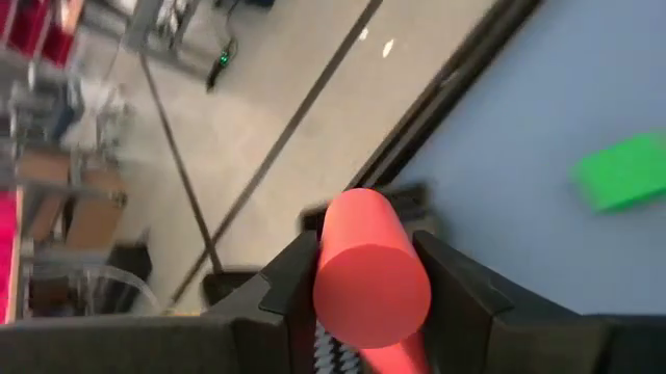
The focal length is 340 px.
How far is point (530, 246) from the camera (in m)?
0.204
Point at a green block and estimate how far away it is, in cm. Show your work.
Pixel: (620, 175)
Edges: (615, 147), (637, 201)
Size in pixels = √((637 - 615)² + (201 - 147)²) = 58 px
Real size ≈ 2.9 cm
Depth = focal length · real size / size in pixels = 340 · 2.9 / 58 = 17.0 cm
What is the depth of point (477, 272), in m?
0.074
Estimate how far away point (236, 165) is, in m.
1.886
